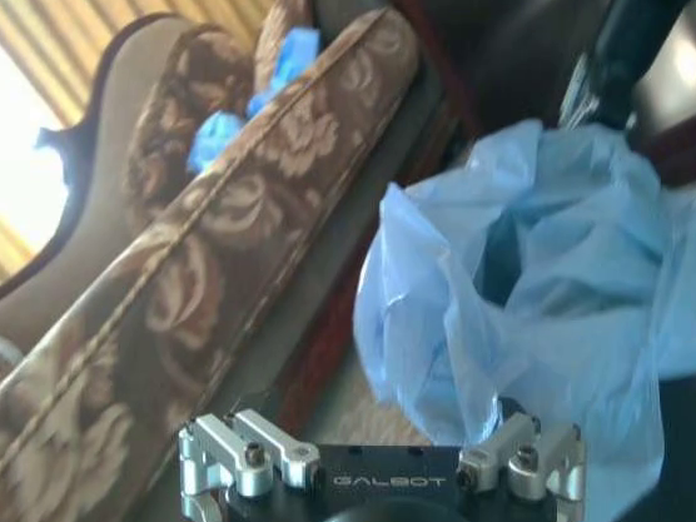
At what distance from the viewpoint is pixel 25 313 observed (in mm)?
1250

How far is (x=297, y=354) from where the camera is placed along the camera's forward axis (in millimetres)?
833

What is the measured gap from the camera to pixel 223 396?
73.7 centimetres

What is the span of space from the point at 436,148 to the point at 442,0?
0.608m

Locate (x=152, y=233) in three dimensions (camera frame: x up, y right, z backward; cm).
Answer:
(3.5, -32.5, -68.4)

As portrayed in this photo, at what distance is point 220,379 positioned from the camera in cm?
66.3

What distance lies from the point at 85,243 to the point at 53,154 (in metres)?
0.308

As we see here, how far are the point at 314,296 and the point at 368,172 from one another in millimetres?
317

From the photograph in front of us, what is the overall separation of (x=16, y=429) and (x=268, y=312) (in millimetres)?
406

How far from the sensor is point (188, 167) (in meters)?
1.340

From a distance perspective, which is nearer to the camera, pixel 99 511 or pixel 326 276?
pixel 99 511

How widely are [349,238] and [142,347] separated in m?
0.512

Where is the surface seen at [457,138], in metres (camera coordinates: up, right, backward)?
(0.312, 0.371, -1.375)

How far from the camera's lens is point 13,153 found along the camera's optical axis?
1778mm

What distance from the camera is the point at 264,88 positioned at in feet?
4.628

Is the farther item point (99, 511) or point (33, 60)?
point (33, 60)

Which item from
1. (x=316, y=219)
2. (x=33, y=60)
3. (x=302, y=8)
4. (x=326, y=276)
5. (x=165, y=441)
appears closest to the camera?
(x=165, y=441)

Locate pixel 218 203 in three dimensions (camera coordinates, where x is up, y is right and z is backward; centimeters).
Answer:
(7.7, -22.9, -72.7)

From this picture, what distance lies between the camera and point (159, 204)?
1.286 meters

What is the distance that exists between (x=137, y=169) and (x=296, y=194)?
30.17 inches

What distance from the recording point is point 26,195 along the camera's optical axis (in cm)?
185.1

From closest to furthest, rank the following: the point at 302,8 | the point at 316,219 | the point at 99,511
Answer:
the point at 99,511, the point at 316,219, the point at 302,8

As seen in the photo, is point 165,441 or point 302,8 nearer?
point 165,441
